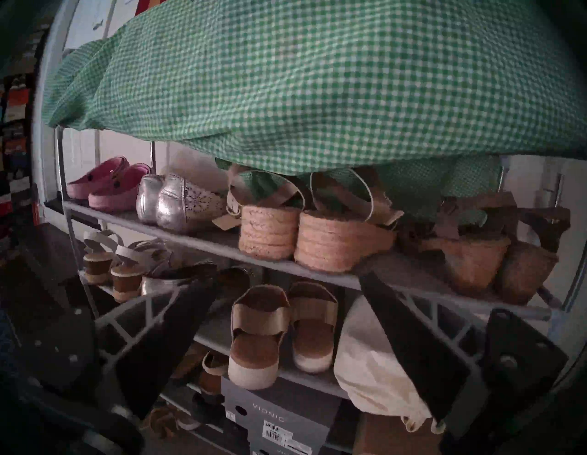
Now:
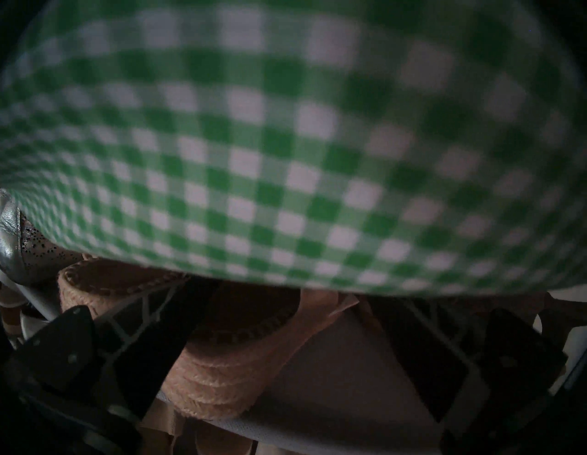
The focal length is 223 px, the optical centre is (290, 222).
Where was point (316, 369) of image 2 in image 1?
[375, 265]
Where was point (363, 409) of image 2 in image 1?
[407, 280]
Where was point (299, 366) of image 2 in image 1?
[365, 263]
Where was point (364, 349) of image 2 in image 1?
[406, 262]
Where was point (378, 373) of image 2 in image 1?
[417, 270]
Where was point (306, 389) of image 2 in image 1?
[371, 270]
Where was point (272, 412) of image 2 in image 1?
[354, 273]
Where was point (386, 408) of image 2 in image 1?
[423, 282]
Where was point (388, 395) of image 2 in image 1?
[424, 278]
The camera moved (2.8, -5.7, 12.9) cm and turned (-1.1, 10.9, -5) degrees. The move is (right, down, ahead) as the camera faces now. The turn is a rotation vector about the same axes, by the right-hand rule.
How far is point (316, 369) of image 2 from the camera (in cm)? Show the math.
Match in image 1: (375, 265)
Lens distortion: too large to triangulate
Depth by eye ≈ 15.9 cm
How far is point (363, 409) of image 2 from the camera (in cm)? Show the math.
Match in image 1: (407, 280)
Lens distortion: too large to triangulate
Depth by eye ≈ 13.0 cm
